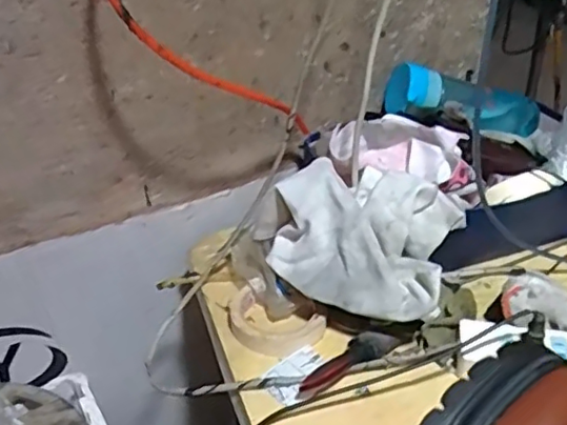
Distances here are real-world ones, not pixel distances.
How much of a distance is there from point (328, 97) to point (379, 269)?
28.2cm

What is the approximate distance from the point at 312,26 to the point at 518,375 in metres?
0.525

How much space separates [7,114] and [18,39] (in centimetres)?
7.8

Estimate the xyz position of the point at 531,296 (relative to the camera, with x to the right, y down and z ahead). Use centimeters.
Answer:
(24.2, 8.2, 62.0)

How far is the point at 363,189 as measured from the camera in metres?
0.635

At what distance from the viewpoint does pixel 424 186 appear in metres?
0.622

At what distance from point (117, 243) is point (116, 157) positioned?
0.391ft

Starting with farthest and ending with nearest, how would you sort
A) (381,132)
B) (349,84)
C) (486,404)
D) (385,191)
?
1. (349,84)
2. (381,132)
3. (385,191)
4. (486,404)

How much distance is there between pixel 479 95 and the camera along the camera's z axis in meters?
0.811

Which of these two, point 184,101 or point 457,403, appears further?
point 184,101

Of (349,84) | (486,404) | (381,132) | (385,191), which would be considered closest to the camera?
(486,404)

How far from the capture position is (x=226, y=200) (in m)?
0.797

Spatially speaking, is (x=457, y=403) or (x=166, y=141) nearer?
(x=457, y=403)

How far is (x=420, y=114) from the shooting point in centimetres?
77.1

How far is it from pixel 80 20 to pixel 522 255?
0.557 metres

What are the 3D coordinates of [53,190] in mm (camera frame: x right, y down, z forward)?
(-261, -24, 712)

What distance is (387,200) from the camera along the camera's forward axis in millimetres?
617

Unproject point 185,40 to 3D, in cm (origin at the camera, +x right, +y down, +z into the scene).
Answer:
(-10.7, -18.8, 68.7)

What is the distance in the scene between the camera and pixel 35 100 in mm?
649

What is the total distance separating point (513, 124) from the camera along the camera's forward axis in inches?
32.96

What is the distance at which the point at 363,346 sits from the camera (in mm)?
608

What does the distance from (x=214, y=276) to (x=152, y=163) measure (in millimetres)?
154

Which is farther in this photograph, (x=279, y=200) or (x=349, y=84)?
(x=349, y=84)
